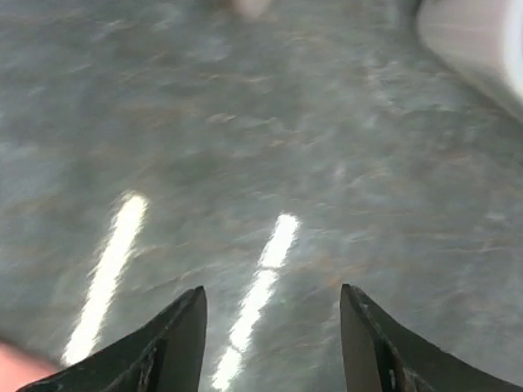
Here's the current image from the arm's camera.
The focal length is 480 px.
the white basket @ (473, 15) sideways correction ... 10.2 centimeters to the right.
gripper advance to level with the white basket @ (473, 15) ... 16.0 centimeters.
